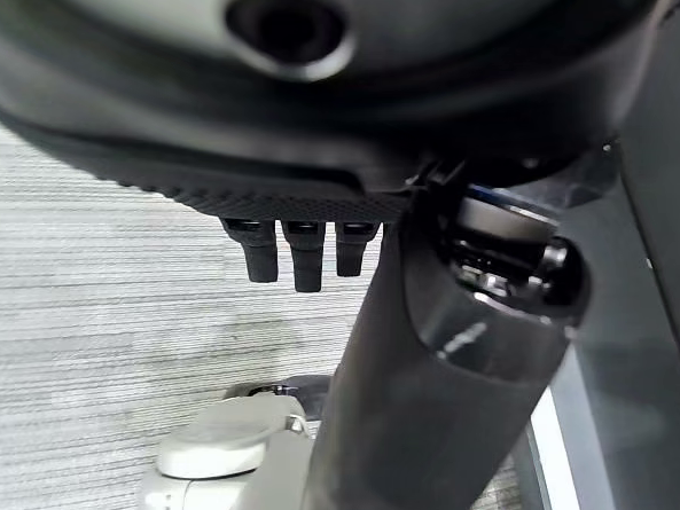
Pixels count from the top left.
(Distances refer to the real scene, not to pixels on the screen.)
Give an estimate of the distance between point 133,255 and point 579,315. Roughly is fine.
67 centimetres
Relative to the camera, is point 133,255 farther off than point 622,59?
yes
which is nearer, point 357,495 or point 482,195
point 482,195
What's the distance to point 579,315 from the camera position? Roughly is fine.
6 centimetres
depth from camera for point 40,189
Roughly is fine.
61 centimetres
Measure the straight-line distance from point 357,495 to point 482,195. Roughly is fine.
8 centimetres
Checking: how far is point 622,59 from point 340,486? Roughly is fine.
11 centimetres
